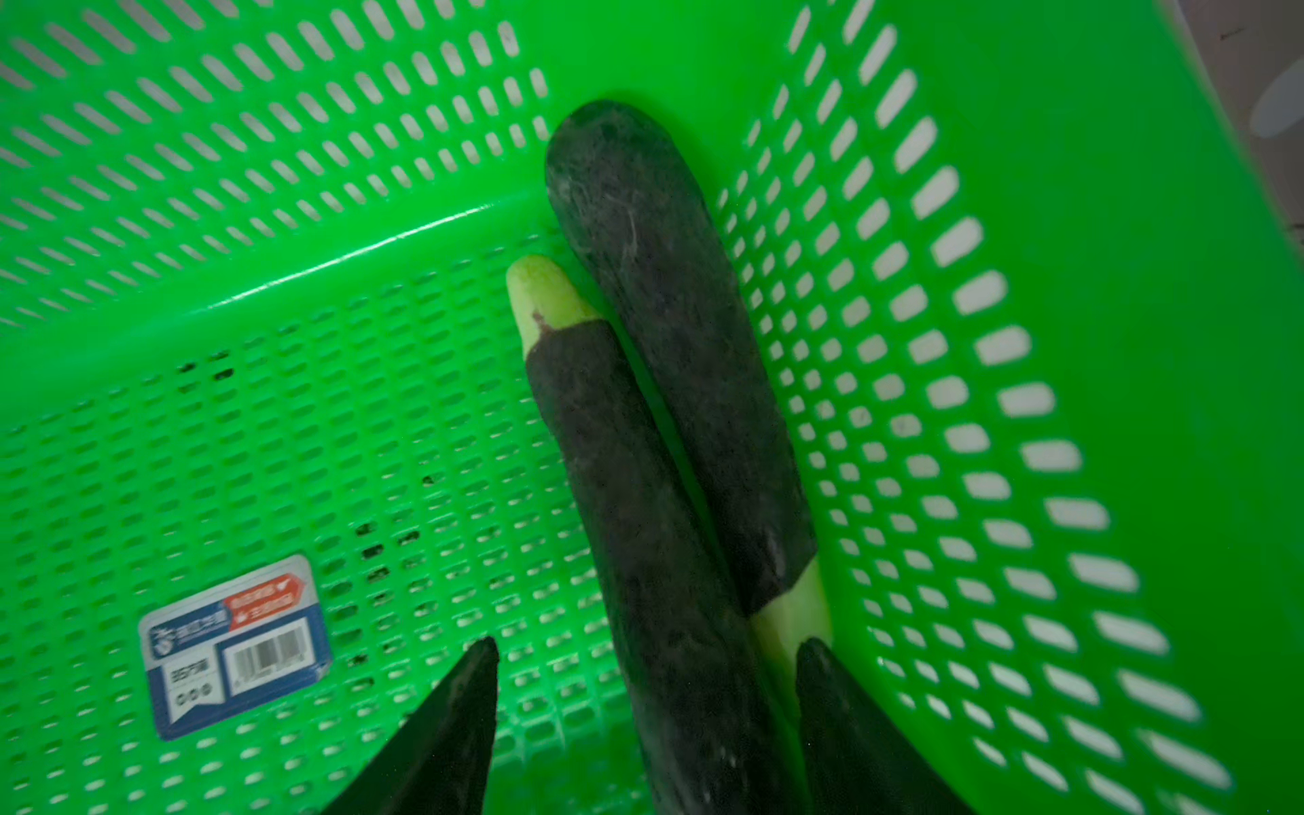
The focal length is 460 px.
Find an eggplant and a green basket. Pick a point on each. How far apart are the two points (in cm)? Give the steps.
Eggplant: at (627, 199), depth ≈ 11.2 cm
Green basket: at (1021, 278), depth ≈ 6.3 cm
Offset in the image plane ≈ 6.4 cm
Depth offset = 11.2 - 6.3 = 4.9 cm
Distance = sqrt(offset in the image plane^2 + depth offset^2) = sqrt(6.4^2 + 4.9^2) = 8.1 cm
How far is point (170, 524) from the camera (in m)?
0.142
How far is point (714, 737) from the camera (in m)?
0.091
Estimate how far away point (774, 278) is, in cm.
11.7
